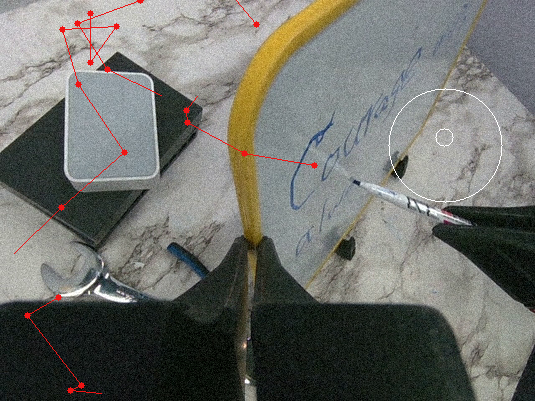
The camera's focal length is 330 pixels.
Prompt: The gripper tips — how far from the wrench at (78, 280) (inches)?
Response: 8.5 in

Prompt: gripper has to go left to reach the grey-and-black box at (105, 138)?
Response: yep

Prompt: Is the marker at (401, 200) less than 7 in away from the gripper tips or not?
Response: yep

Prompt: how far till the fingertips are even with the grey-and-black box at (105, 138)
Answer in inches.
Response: 5.1 in

